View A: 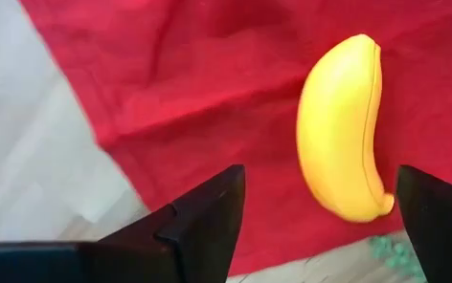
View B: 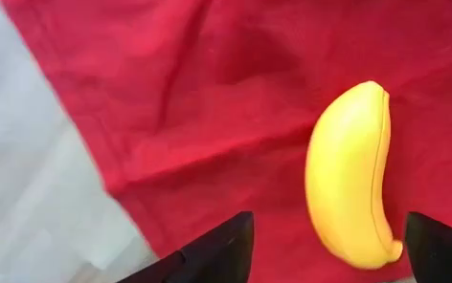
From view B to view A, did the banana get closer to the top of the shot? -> yes
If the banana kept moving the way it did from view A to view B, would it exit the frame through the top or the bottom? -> the bottom
